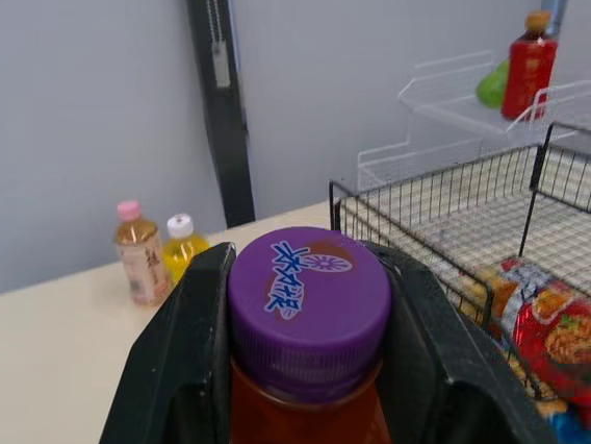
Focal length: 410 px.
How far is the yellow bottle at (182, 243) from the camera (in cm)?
52.7
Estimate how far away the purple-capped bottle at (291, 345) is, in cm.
7.2
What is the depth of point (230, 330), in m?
0.075
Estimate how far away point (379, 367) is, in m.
0.076
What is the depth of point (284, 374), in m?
0.069
